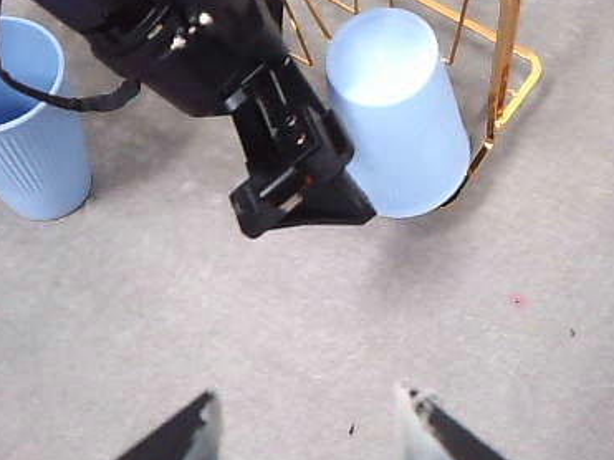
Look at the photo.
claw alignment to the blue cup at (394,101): 1.2 inches to the right, 0.9 inches up
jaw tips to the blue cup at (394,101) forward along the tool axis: 8.0 inches
